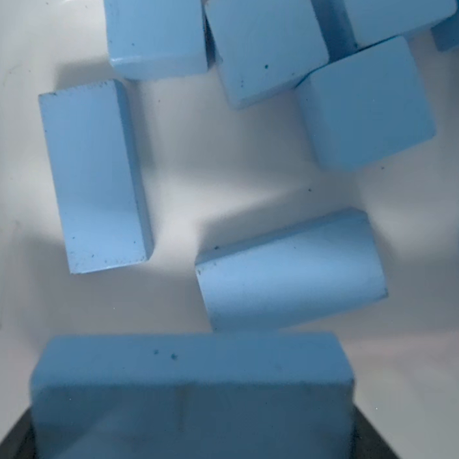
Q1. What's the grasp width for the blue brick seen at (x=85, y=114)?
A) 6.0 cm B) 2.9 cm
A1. B)

